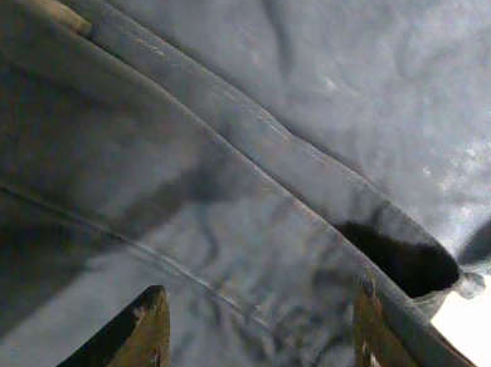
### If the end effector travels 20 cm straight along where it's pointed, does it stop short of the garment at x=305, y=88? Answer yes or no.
no

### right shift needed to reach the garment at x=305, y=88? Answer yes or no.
yes

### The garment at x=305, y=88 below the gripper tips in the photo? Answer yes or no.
no

